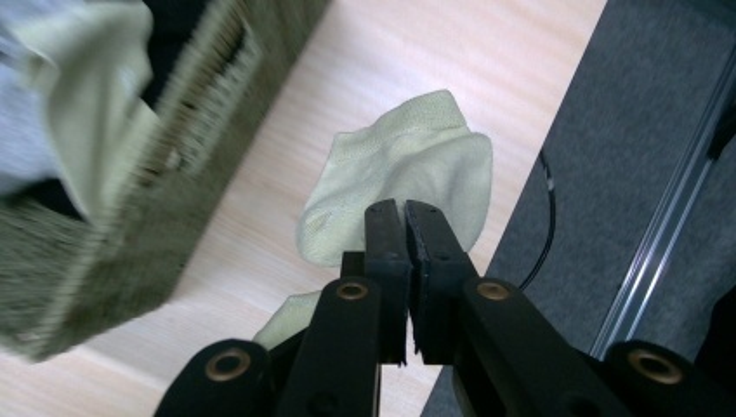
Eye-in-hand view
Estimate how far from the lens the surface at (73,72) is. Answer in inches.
7.9
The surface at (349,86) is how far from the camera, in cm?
27.6
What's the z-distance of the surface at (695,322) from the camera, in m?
0.988
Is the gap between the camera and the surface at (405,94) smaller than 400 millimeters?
yep
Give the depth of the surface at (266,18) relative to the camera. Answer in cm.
19.0
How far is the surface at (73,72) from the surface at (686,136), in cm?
129.4
